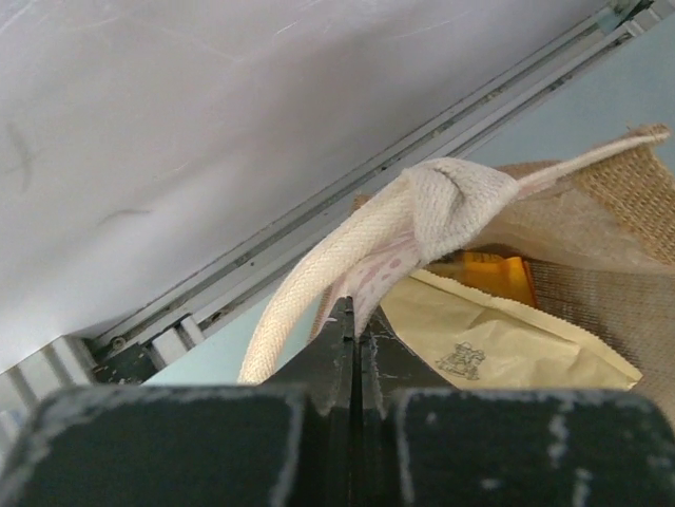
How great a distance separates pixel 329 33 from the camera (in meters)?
0.26

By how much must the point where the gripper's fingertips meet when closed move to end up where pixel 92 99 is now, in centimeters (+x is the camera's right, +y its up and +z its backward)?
(-11.1, 8.4, -4.8)

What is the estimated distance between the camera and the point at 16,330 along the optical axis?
33.9 cm

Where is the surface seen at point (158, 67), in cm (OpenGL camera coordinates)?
(-7.8, 8.1, -20.2)

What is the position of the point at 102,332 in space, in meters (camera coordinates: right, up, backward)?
(-0.220, -0.074, -0.439)

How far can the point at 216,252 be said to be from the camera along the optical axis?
450 millimetres

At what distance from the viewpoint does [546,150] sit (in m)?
0.45

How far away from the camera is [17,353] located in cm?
37.4

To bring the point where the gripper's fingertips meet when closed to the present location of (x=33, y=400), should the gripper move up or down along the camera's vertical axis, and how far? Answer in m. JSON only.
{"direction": "down", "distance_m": 0.101}

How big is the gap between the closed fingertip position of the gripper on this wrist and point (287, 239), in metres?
0.33

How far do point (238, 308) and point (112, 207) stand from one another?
0.568ft

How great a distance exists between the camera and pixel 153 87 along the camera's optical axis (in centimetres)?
21.1

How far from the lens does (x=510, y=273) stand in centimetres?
29.6

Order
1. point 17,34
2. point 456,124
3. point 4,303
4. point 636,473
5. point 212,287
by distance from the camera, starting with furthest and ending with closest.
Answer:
point 456,124 → point 212,287 → point 4,303 → point 17,34 → point 636,473

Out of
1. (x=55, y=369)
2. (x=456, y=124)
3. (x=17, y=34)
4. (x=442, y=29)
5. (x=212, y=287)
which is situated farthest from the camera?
(x=456, y=124)

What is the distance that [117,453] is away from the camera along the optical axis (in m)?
0.03

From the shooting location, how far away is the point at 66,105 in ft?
0.63

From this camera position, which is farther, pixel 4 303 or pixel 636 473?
pixel 4 303

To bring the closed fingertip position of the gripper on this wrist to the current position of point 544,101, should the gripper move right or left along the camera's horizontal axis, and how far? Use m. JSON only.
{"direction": "right", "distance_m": 0.214}

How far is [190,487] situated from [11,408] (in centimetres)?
44.6

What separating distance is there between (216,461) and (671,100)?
1.971 ft

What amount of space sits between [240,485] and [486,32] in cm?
43.2

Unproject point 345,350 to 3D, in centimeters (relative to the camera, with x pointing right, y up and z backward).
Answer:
(0.2, -2.1, -10.0)

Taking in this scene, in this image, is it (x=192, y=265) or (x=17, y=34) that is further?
(x=192, y=265)

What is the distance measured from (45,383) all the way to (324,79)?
332 millimetres

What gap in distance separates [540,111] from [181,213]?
370 millimetres

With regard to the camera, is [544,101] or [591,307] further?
[544,101]
